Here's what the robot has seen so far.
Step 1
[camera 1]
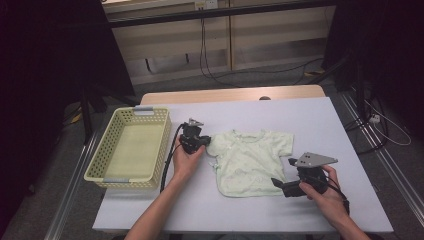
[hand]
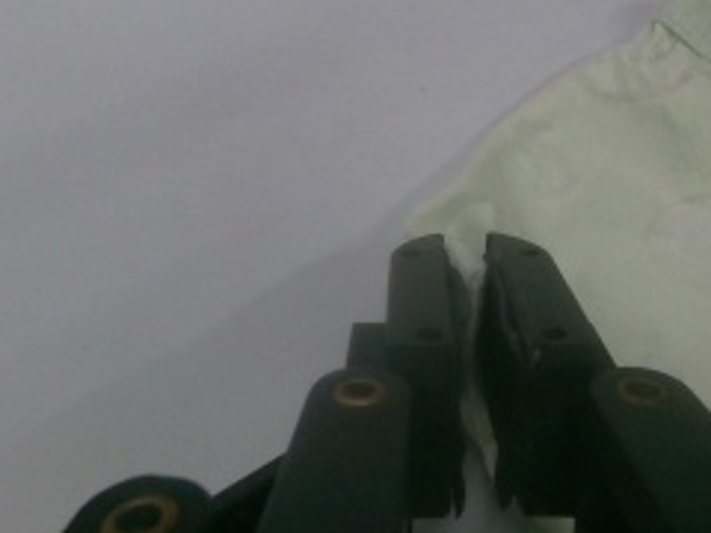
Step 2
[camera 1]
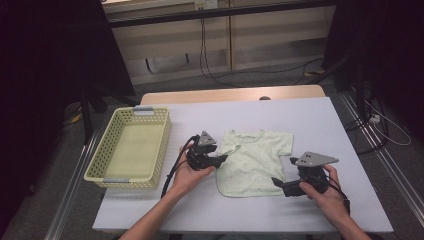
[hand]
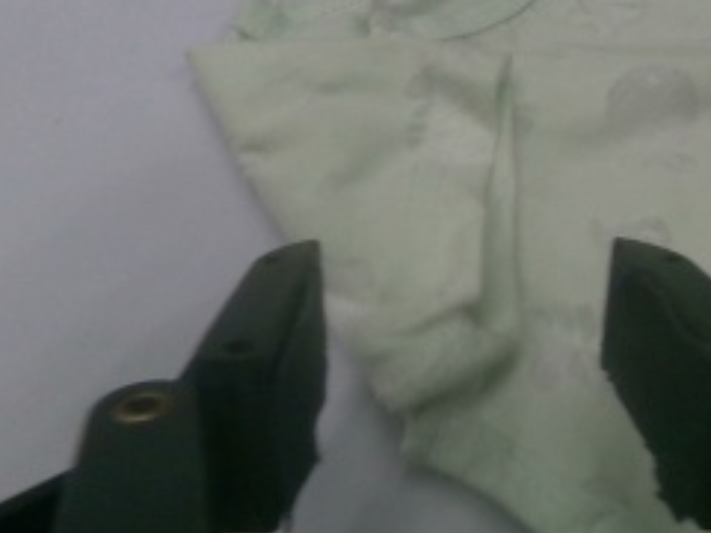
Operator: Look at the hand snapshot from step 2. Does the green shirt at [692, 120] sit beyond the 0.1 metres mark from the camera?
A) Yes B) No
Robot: A) Yes
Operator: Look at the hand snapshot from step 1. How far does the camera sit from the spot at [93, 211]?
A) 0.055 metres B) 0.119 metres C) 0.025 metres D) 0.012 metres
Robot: B) 0.119 metres
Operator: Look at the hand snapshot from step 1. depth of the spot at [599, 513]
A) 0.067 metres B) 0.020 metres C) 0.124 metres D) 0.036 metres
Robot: A) 0.067 metres
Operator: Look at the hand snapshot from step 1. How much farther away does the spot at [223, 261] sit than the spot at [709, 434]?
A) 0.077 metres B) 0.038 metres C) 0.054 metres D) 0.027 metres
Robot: C) 0.054 metres
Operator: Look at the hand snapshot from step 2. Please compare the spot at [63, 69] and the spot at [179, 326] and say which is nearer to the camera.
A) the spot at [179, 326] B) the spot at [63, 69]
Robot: A) the spot at [179, 326]
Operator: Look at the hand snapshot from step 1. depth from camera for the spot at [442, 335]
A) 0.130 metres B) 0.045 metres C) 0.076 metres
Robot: C) 0.076 metres
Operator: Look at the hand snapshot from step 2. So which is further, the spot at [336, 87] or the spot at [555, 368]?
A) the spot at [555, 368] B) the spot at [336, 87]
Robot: B) the spot at [336, 87]
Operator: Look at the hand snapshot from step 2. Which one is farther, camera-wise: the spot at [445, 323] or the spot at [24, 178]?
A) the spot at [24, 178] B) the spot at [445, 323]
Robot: A) the spot at [24, 178]
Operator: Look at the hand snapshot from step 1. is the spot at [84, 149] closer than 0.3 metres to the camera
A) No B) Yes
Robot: B) Yes
